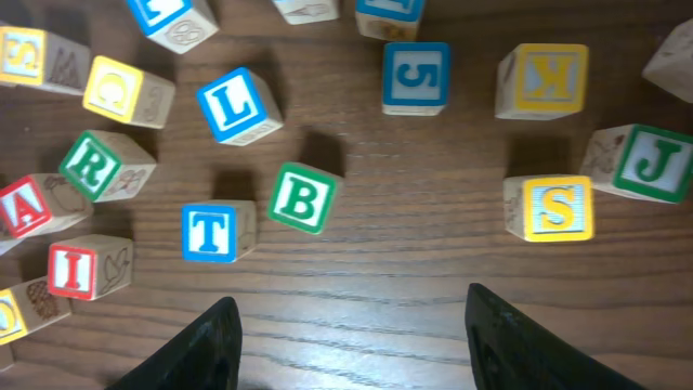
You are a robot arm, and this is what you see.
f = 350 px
Prompt: how wide the green-topped cube at column 306, row 187 is?
Response: Approximately 3.1 cm

Prompt: Give me the width of the yellow-topped end cube at column 557, row 196, please.
Response: Approximately 3.0 cm

Prompt: Find the distance between the green-topped cube at column 306, row 187 and the camera.
Response: Approximately 17.7 cm

